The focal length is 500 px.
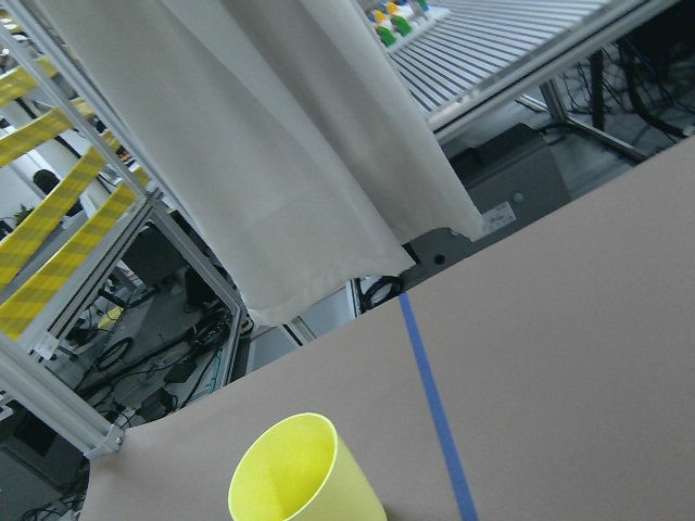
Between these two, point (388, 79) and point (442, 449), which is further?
point (388, 79)

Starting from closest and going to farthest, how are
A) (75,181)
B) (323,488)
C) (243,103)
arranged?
(323,488), (243,103), (75,181)

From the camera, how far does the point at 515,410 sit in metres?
0.353

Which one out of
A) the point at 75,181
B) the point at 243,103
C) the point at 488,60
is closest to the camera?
the point at 243,103

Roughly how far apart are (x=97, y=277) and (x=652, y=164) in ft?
5.564

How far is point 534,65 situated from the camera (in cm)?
102.0

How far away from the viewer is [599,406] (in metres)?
0.321

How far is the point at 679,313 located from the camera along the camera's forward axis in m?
0.342

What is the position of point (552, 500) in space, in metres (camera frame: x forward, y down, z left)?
(0.291, 0.138, -0.119)

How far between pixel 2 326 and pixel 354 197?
1029mm

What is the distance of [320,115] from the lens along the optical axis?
1020 mm

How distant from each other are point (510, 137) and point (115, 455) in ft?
4.205

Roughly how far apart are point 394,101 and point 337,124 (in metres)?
0.155

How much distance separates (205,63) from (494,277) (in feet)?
2.502

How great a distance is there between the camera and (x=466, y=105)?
3.422 ft

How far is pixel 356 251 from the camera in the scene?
3.699 feet

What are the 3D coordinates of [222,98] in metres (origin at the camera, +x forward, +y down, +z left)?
(1.015, -0.331, 0.252)

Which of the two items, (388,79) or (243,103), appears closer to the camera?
(388,79)

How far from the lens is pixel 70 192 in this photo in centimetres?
186.1

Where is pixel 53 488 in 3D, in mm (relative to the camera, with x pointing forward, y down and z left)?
(1851, 837, 1084)

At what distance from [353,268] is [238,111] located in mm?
422

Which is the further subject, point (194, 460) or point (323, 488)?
point (194, 460)

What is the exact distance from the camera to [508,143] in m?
1.429
